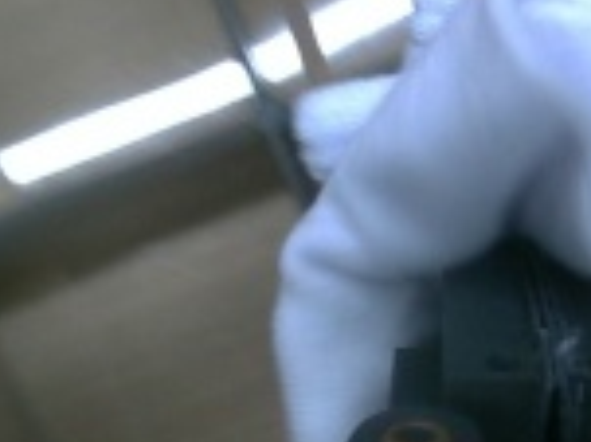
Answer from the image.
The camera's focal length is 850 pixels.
### What is the true 3D distance from pixel (232, 72) to pixel (197, 68)?
0.6 cm

### How far into the scene is pixel (264, 252), counting from the camera?
[A] 7.6 cm
[B] 14.9 cm
B

### What distance separates pixel (303, 29) from the camera?
[A] 14.8 cm
[B] 21.9 cm
[C] 32.3 cm
[D] 47.6 cm
A

### Estimate the camera's range to pixel (232, 72).
[A] 14.9 cm
[B] 9.0 cm
A

### How far is pixel (311, 76) from where the picture was taken?
[A] 14.8 cm
[B] 9.2 cm
A

### Depth estimate for pixel (138, 224), please.
[A] 14.9 cm
[B] 9.9 cm
A

### What's the distance between pixel (303, 29) and pixel (138, 224)?
[A] 4.3 cm
[B] 2.7 cm
[C] 1.6 cm
A

